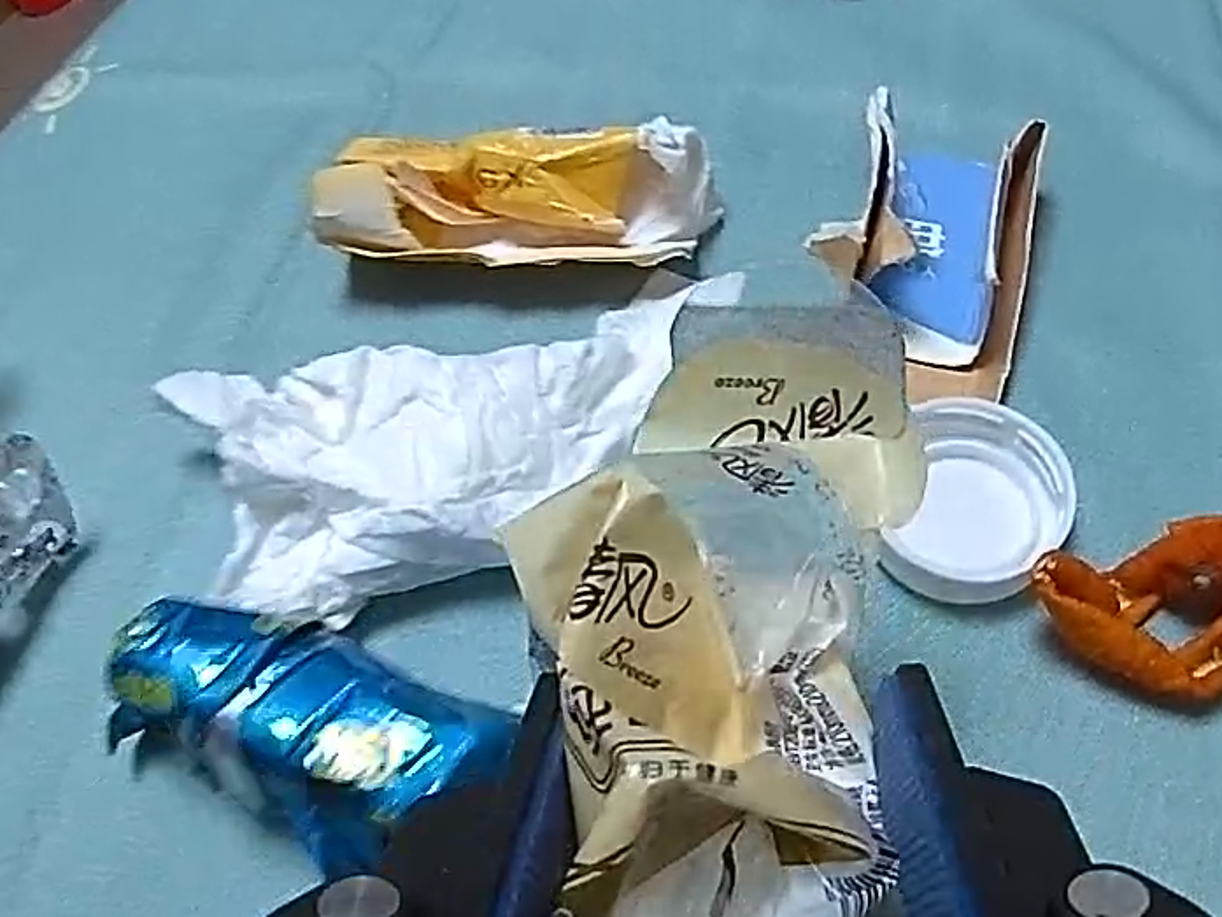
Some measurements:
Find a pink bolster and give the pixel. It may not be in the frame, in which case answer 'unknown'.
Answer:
unknown
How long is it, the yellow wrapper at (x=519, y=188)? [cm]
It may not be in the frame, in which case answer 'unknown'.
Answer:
9.0
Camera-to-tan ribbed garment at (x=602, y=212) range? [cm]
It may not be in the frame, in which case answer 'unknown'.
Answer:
unknown
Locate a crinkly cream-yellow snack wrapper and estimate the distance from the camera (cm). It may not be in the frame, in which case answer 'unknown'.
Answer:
(x=695, y=639), 11.2 centimeters
